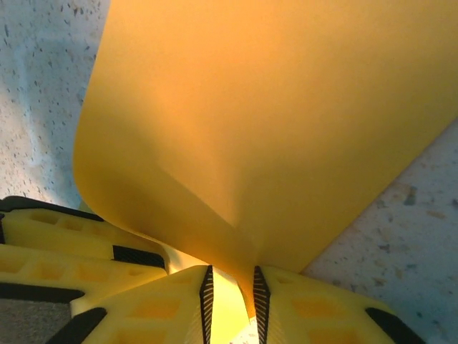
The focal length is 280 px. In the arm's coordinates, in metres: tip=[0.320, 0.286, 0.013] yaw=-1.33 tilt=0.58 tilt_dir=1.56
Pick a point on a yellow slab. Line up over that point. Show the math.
Yellow slab: pixel (245, 125)
Where the gripper would land: (242, 270)
Error right in the picture ≈ 0.002 m
Error up in the picture ≈ 0.051 m
Picture right, in the arm's axes = (cos(yaw), sin(yaw)) = (cos(-1.33), sin(-1.33)) = (0.238, -0.971)
Picture up, in the arm's axes = (-sin(yaw), cos(yaw)) = (0.971, 0.238)
Move = error right * picture right + error up * picture up = 0.002 * (0.238, -0.971) + 0.051 * (0.971, 0.238) = (0.050, 0.010) m
Target = tip + move = (0.320, 0.286) + (0.050, 0.010) = (0.370, 0.296) m
Length of the move = sqrt(0.050^2 + 0.010^2) = 0.051 m
Lined up already (within 0.02 m)? 0.051 >= 0.02, so no
